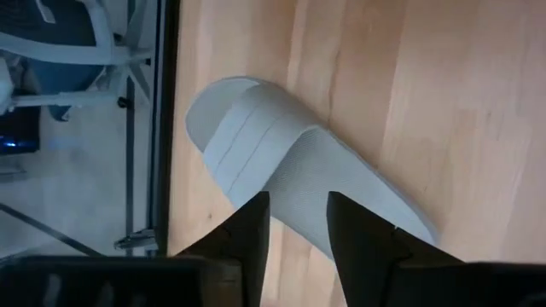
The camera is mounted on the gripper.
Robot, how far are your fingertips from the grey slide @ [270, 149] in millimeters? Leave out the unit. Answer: 112
